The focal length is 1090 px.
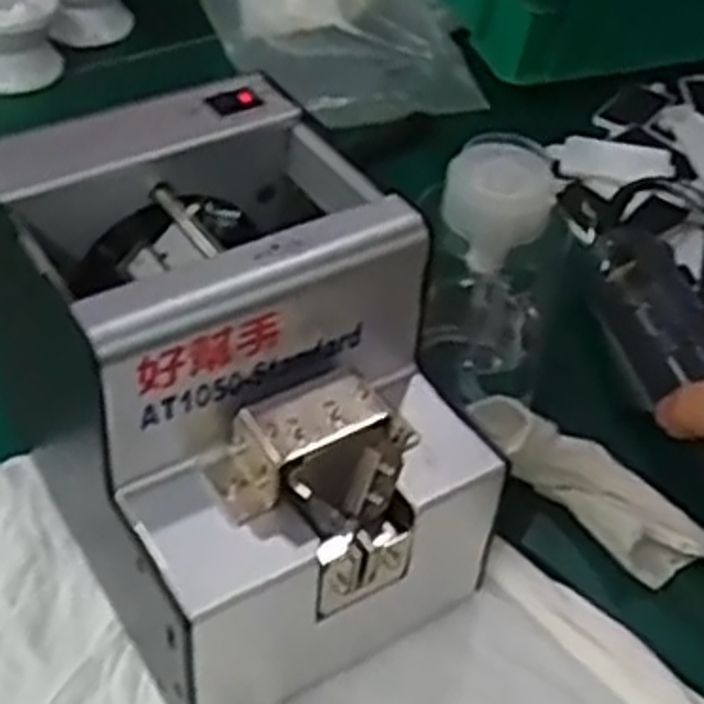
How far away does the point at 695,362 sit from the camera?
0.486 meters

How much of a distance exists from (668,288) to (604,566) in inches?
5.76

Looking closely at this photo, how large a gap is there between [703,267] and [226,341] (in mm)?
331

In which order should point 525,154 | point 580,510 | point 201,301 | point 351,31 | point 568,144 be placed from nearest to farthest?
point 201,301 → point 525,154 → point 580,510 → point 568,144 → point 351,31

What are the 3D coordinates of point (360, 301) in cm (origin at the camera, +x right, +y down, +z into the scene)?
(0.3, -1.7, 37.4)

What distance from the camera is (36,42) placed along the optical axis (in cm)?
66.6

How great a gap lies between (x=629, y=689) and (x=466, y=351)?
0.155 m

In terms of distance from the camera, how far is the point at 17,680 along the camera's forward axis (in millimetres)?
395

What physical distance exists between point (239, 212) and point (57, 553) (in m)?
0.153

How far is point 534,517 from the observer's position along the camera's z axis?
0.465m

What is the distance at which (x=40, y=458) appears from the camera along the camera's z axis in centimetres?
45.7

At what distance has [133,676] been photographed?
39.6 cm

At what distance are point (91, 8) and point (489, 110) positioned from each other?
0.271 meters

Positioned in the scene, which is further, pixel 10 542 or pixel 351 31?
pixel 351 31

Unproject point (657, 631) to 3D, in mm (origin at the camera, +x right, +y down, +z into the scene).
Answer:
(115, 104, 423)

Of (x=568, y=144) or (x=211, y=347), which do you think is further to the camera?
(x=568, y=144)

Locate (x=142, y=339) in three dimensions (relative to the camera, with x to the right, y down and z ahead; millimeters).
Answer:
(-63, -4, 325)

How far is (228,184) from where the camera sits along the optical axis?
0.429m

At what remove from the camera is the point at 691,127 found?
658 millimetres

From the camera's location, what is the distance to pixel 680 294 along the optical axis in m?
0.516

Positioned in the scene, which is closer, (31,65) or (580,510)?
(580,510)

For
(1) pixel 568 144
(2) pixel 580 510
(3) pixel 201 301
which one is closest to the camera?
(3) pixel 201 301

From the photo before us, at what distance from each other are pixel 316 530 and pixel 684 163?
0.385 meters
